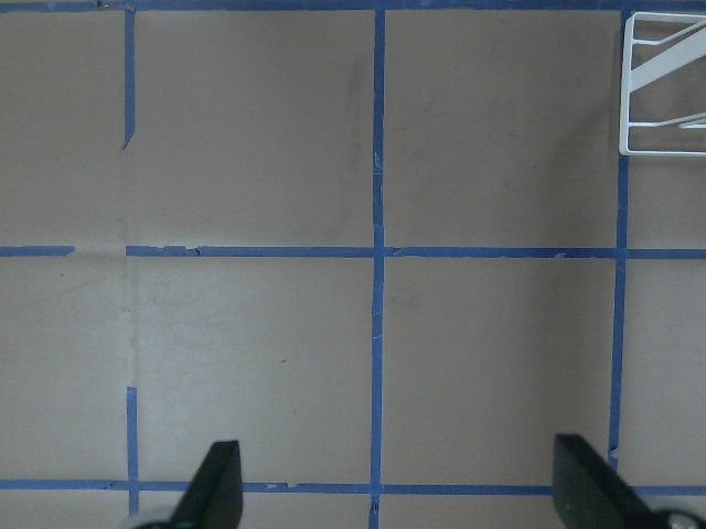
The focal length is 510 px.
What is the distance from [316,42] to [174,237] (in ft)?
0.769

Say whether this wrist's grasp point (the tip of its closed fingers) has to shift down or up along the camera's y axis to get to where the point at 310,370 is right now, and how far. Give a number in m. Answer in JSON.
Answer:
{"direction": "down", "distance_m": 0.049}

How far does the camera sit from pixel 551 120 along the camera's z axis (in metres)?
0.496

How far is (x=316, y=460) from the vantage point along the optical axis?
20.38 inches

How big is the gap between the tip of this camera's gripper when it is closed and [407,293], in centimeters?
35.0

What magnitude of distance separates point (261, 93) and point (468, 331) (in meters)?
0.308

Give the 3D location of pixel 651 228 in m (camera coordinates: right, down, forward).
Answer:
(0.290, -0.035, 0.501)

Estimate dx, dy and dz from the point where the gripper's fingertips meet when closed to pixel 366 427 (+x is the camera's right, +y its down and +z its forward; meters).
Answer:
(0.000, 0.106, 0.355)

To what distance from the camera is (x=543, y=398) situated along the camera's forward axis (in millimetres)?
512

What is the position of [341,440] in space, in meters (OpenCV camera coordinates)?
(-0.014, 0.177, 0.516)

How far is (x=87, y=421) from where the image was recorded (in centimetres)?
51.8

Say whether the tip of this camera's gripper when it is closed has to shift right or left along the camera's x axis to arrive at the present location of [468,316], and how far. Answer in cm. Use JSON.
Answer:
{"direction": "right", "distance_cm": 10.0}

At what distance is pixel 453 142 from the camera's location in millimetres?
498

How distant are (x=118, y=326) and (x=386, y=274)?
0.272 meters

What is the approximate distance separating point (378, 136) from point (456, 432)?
304 millimetres

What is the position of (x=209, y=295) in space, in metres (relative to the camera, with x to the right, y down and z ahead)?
(-0.145, 0.031, 0.509)

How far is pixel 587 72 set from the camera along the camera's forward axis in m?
0.493

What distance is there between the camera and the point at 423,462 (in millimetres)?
516

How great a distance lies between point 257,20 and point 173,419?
40.2cm

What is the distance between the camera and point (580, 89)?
494 mm

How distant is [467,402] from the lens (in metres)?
0.513

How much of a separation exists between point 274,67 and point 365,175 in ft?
0.447
